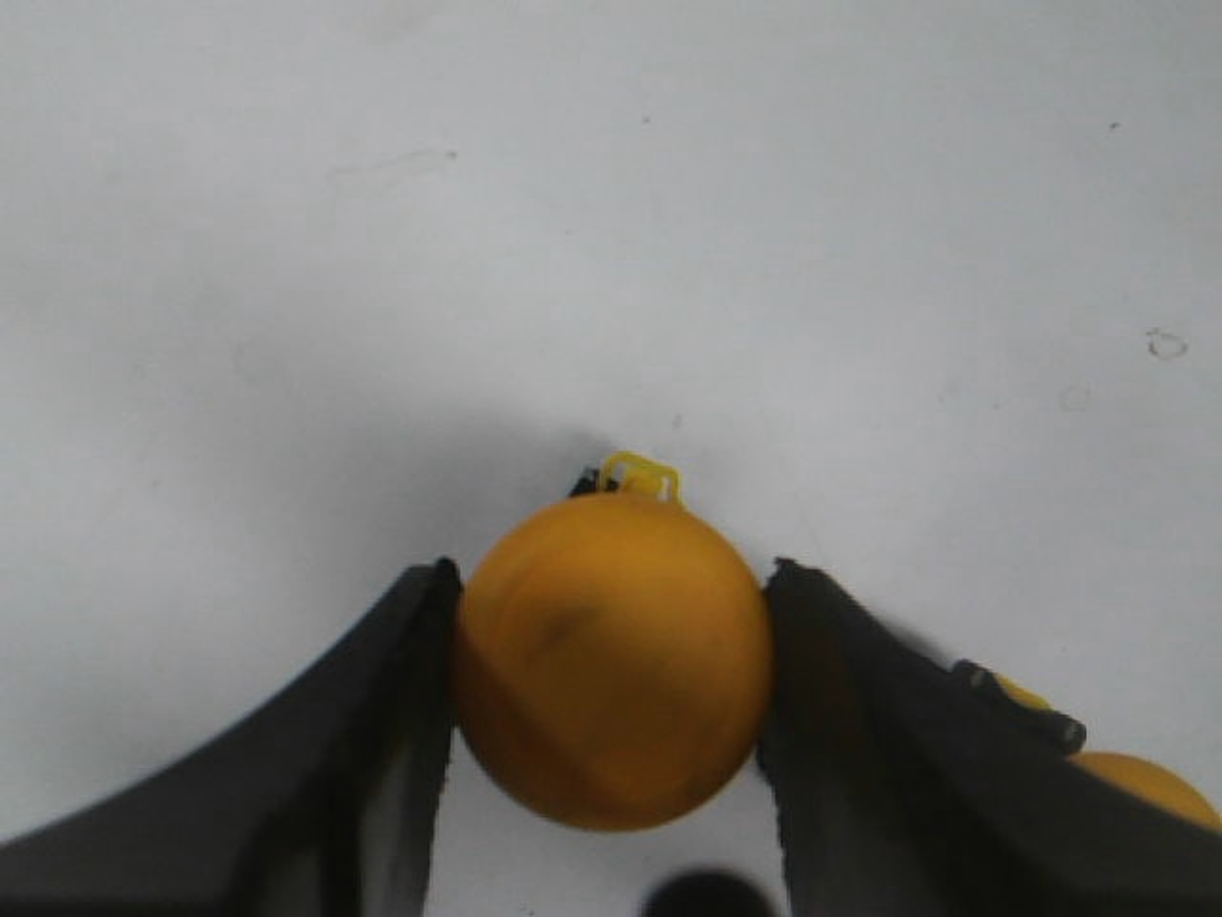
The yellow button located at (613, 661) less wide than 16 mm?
No
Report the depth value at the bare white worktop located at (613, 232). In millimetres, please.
188
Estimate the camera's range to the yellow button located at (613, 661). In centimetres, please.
11.0
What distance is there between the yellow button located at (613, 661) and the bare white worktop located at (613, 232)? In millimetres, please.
102
